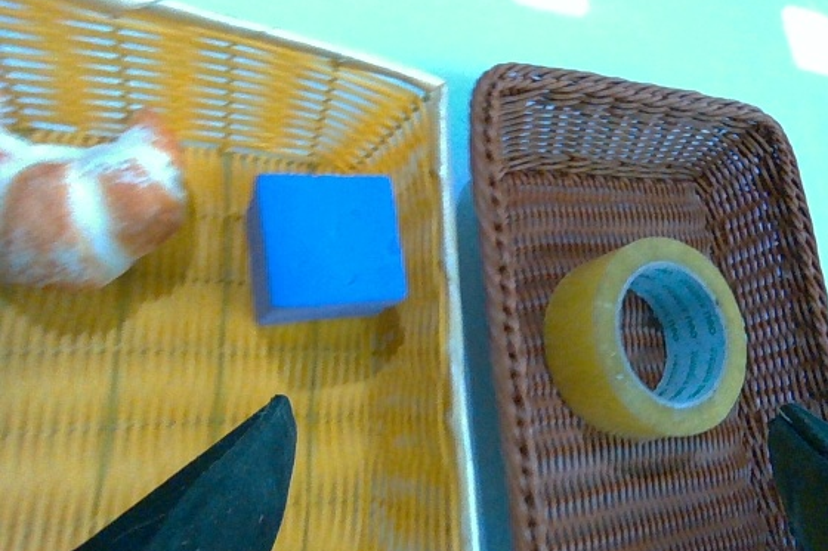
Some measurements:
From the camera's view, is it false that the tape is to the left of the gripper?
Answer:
Yes.
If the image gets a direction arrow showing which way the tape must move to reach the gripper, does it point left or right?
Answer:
Left.
